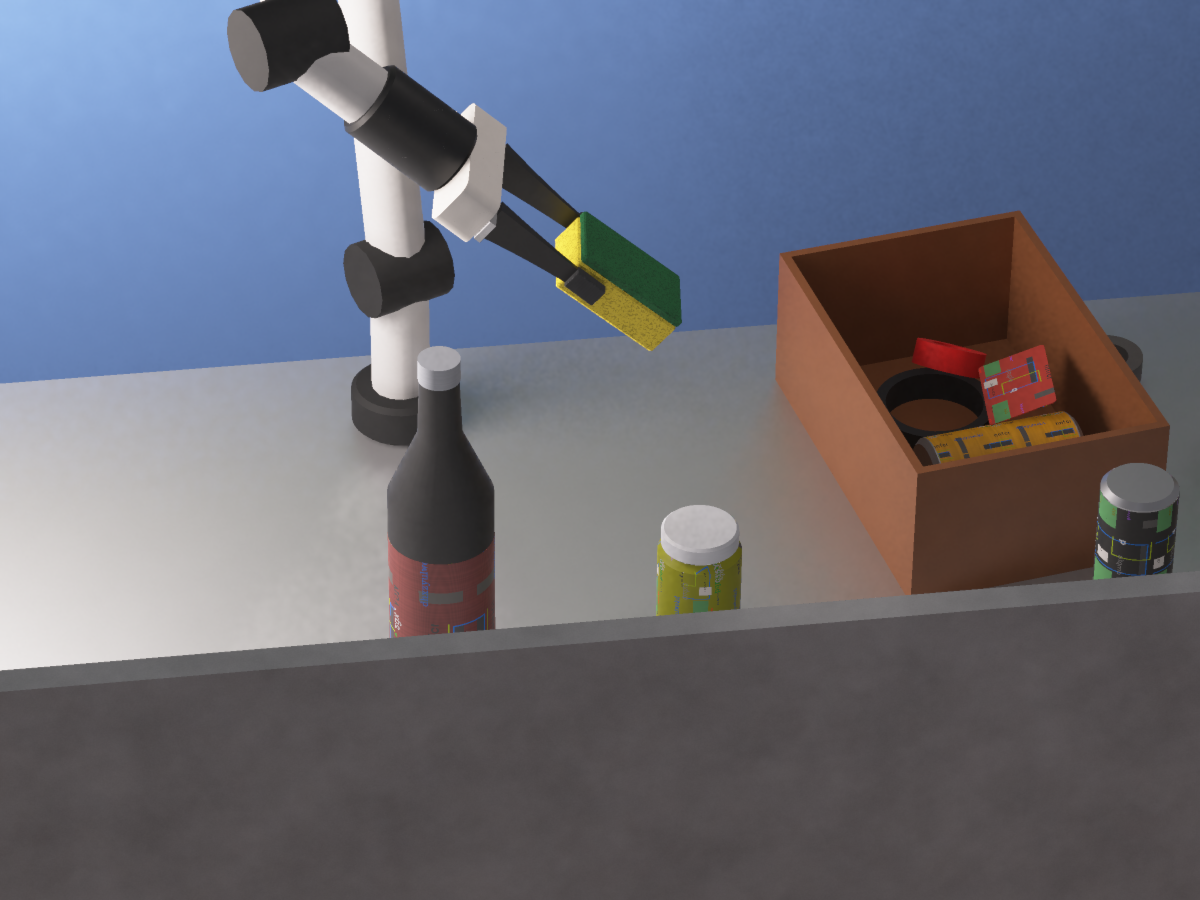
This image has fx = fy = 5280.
So how far is the bottle near [440, 516] from the sponge near [626, 280] in m? Return JSON.
Answer:
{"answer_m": 0.21}
I'd like to know which is nearer the camera: pixel [522, 142] or the bottle near [440, 516]. Return JSON.
Answer:
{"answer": "bottle near [440, 516]"}
In this picture, how far from the camera is the sponge near [626, 280] in m? Return JSON.
Answer:
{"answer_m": 3.71}
